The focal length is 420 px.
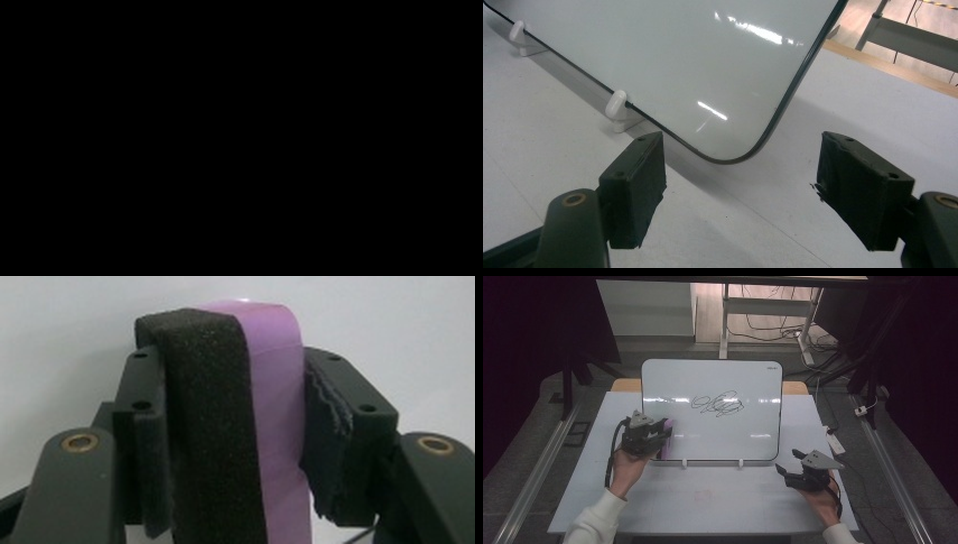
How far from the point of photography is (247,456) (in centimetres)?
10.2

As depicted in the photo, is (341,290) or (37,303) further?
(341,290)

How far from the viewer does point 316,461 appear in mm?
101

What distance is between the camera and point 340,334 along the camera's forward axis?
18.3 cm

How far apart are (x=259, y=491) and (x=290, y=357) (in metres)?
0.034

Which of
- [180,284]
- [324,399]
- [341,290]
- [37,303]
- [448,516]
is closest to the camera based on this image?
[448,516]

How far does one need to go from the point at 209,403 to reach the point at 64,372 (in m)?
0.060

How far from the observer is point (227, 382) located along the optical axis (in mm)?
98

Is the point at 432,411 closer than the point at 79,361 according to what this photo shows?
No

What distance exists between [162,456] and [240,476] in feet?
0.092

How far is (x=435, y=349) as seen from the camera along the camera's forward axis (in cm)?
21.1

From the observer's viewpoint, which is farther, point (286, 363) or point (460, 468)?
point (286, 363)

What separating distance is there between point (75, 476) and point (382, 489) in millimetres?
60

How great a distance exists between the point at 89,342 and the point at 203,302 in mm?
44

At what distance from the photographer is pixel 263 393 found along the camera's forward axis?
103 mm

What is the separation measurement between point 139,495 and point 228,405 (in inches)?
1.19

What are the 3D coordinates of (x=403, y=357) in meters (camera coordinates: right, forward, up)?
(0.077, 0.202, 0.025)

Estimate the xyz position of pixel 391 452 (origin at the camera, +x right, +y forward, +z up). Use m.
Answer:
(0.032, 0.088, -0.009)

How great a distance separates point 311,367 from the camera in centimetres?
10.7

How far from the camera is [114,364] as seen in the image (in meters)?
0.138

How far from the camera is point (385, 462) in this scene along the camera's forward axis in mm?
86

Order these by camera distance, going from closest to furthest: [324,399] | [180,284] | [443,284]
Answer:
[324,399] < [180,284] < [443,284]

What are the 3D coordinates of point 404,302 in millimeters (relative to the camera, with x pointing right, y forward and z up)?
(76, 197, 50)
